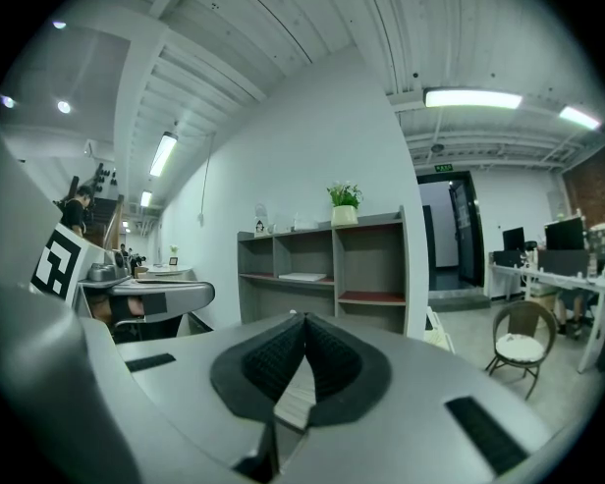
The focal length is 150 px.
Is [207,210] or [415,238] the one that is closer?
[415,238]

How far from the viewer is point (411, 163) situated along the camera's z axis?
0.506m

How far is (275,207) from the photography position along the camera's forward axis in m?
0.886

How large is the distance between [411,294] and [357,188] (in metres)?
0.499

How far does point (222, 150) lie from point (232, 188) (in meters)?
0.686

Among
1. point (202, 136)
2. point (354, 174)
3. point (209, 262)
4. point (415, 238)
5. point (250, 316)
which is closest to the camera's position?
point (415, 238)

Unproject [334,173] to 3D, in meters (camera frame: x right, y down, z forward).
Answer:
(0.157, -0.341, 0.689)

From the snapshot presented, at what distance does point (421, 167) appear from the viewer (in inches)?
82.91

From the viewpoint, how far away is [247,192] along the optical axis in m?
1.064

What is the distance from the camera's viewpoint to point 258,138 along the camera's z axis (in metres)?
1.054

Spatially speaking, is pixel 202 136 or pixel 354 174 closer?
pixel 354 174

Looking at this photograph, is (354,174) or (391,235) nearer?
(391,235)

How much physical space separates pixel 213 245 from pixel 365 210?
1.356 metres

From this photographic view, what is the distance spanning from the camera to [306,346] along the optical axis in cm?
9.6

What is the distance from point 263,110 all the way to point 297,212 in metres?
1.131

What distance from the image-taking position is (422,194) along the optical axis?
9.038 ft

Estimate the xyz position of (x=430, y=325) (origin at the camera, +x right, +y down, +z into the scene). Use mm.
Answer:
(972, 633, 824)

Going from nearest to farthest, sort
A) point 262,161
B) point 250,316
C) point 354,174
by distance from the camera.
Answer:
point 354,174 → point 250,316 → point 262,161

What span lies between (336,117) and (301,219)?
643 mm

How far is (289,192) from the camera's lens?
0.834 metres

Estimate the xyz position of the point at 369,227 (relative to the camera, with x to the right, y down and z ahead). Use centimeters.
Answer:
(24.5, -5.4, 51.4)

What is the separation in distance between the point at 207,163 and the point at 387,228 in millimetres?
2150

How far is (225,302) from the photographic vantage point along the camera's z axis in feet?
3.844
